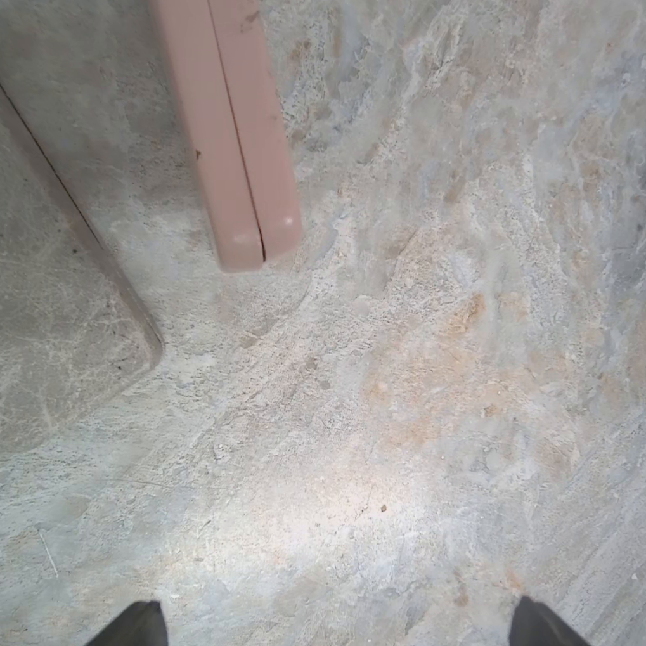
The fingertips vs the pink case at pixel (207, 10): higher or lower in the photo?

The fingertips are lower in the photo.

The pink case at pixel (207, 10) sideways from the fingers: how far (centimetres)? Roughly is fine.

It's 4 cm left.

